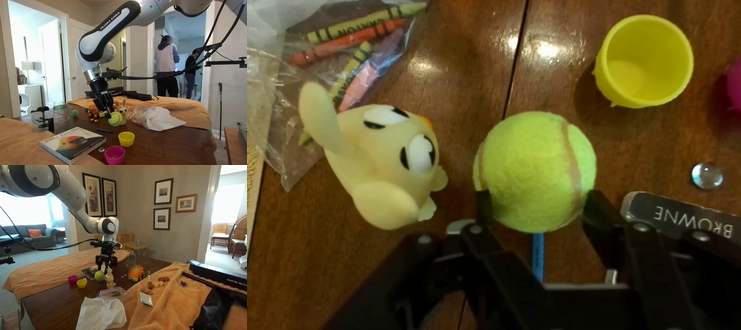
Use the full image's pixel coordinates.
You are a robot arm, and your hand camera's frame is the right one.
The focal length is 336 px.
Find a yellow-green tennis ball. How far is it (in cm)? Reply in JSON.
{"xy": [536, 172], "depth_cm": 14.6}
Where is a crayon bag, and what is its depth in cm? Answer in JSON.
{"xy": [334, 50], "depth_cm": 23.1}
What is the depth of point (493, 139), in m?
0.16
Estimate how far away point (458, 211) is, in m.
0.23
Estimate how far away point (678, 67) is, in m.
0.22
